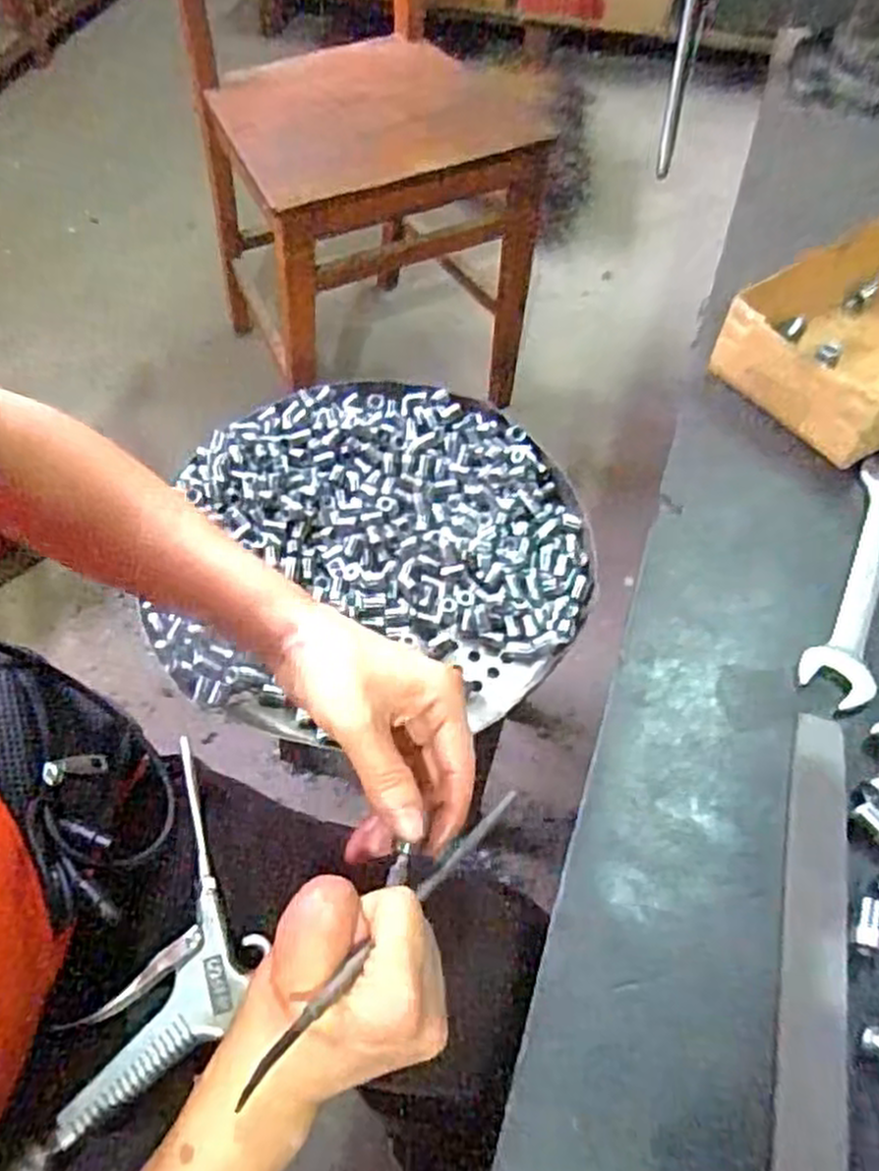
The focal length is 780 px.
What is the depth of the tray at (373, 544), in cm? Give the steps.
Endpoints: (137, 606), (590, 606)
Real span ≈ 39.9 cm
Span in the image = 590 − 137 = 453 px
Distance = focal length × real span / span in the image = 780 × 39.9 / 453 = 68.7 cm
